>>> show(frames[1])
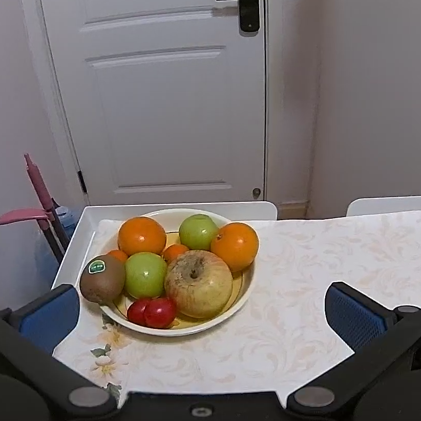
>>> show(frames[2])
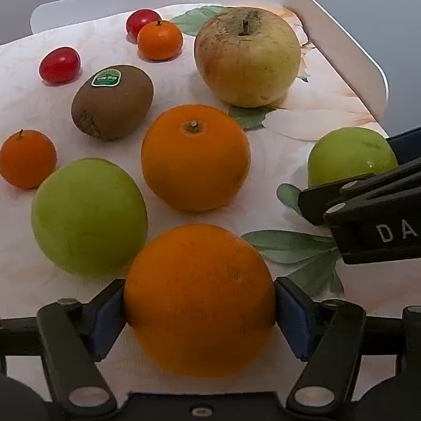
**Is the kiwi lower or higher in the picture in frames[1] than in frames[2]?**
lower

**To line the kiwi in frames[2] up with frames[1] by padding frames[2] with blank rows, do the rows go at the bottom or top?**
top

